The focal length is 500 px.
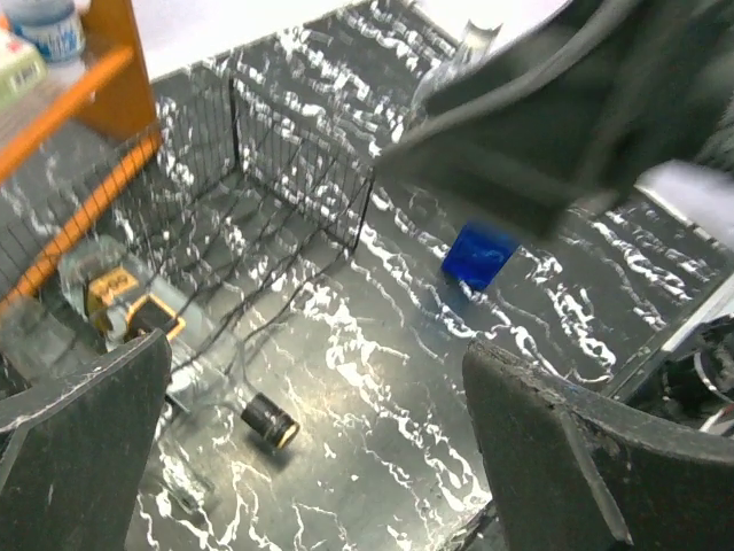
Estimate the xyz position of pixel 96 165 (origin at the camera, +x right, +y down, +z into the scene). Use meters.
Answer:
(-0.346, -0.141, 0.605)

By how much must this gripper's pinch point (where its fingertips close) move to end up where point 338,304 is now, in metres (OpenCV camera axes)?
(-0.017, 0.014, 0.423)

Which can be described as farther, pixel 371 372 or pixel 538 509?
pixel 371 372

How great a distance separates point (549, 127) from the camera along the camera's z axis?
0.174 m

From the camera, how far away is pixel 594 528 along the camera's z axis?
79 mm

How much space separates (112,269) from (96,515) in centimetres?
41.4

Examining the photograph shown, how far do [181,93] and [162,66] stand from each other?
0.066m

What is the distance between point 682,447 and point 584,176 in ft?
0.420

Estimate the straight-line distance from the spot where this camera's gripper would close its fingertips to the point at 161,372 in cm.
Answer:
4.5

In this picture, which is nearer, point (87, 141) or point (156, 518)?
point (156, 518)

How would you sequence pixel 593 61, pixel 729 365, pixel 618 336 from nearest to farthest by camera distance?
pixel 593 61 < pixel 729 365 < pixel 618 336

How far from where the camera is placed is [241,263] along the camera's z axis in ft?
1.886

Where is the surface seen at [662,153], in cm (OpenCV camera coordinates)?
(10.6, -4.4, 18.9)

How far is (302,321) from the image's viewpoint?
1.809ft

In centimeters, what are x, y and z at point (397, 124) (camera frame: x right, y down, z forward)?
(4.3, -22.2, 73.9)

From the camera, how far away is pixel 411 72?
0.810 m

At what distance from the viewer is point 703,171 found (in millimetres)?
197

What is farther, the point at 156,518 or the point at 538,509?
the point at 156,518

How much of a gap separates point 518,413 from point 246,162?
605mm

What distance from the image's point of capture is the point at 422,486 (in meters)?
0.489

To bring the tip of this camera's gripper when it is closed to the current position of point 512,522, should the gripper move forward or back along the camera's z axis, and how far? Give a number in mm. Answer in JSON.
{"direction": "back", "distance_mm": 37}

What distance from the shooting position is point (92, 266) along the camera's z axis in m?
0.463

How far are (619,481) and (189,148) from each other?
0.667m

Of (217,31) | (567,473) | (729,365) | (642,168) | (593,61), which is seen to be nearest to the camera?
(567,473)

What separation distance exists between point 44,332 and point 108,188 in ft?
0.694

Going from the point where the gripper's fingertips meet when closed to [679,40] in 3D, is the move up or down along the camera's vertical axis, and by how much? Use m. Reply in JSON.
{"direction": "up", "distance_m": 0.084}

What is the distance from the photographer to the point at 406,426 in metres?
0.516
